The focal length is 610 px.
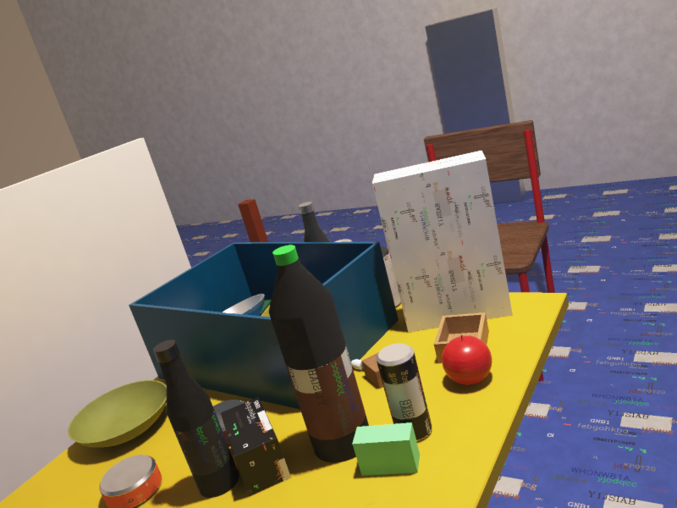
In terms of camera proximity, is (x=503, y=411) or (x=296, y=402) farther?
(x=296, y=402)

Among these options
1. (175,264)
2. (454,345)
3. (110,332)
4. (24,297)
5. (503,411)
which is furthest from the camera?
(175,264)

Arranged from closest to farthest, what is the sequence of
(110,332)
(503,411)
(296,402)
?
(503,411) → (296,402) → (110,332)

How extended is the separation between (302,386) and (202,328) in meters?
0.31

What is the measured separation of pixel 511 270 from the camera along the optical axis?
203.1cm

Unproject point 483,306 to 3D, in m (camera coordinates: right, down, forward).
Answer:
(0.266, 0.097, 1.110)

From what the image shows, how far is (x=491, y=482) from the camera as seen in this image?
0.77m

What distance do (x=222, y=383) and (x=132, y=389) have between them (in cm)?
18.8

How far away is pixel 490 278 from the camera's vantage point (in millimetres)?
1087

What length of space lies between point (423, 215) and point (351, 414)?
0.39 meters

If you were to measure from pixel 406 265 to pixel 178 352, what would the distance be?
45.8 cm

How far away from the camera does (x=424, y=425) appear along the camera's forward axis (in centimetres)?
84.6

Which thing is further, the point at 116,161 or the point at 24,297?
the point at 116,161

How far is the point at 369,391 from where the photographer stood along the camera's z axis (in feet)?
3.28

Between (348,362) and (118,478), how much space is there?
15.18 inches

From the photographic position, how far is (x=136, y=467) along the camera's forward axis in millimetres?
905

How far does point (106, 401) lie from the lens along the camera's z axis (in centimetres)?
113.5

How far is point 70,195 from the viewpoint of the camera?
4.470 ft

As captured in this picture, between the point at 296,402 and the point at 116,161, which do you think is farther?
the point at 116,161

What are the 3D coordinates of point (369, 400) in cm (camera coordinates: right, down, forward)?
(5.0, 23.6, 97.4)

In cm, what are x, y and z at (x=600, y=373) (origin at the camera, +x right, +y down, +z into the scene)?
(91.8, 42.0, 212.5)

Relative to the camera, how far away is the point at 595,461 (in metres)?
1.76

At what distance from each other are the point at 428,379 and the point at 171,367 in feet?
1.36
